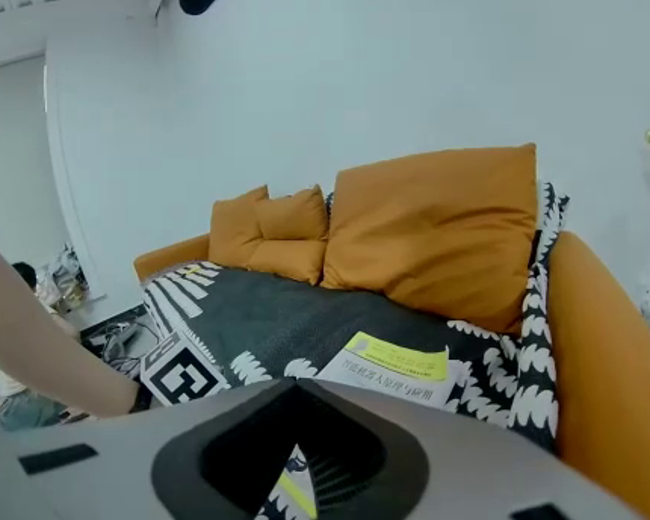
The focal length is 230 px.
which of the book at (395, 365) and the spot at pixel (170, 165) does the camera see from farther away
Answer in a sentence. That would be the spot at pixel (170, 165).
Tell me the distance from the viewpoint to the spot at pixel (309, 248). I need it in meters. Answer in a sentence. It's roughly 0.76 m from the lens.
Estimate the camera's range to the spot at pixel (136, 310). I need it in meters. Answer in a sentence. It's about 1.40 m away.
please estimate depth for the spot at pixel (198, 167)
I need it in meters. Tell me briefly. About 1.46 m.
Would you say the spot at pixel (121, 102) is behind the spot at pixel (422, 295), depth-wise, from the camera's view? yes
